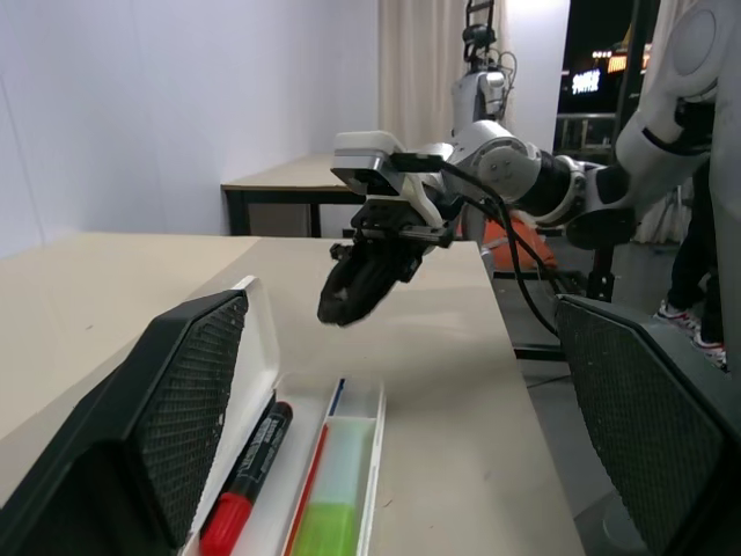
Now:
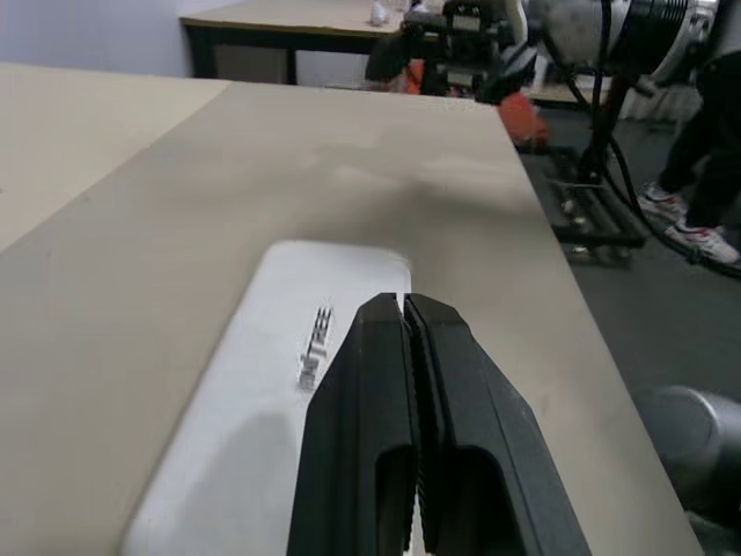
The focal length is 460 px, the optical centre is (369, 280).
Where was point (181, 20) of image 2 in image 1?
[222, 186]
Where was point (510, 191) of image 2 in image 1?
[482, 320]
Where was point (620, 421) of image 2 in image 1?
[545, 494]
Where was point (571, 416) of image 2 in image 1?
[506, 491]
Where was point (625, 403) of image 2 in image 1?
[552, 481]
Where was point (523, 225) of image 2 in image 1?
[489, 347]
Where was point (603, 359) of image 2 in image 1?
[539, 449]
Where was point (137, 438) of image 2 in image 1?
hidden
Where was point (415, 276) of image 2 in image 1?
[395, 389]
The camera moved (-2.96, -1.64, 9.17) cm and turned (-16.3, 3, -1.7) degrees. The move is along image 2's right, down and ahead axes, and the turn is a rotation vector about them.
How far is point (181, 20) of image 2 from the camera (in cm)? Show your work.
Same point in image 1: (222, 186)
Lens distortion: small
With the camera's turn undone = (222, 186) rotated by (16.3, -3, 1.7) degrees = (182, 28)
Disparity in y = 28 - 20 = 8 px, too small to triangulate
Depth by eye ≈ 102.1 cm
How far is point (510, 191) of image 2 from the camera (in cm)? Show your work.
Same point in image 1: (482, 320)
Lens distortion: small
With the camera's turn undone = (482, 320) rotated by (16.3, -3, 1.7) degrees = (459, 191)
Disparity in x = 459 - 510 = -51 px
Pixels from centre = 459 - 369 = 90 px
Depth = (focal length × move right - pixels from centre × move ahead) / disparity = (460 × (-2.96) - 90 × 9.17) / (-51) = (-1361.6 - 825.3) / (-51) = -2186.9 / (-51) = 42.9 cm
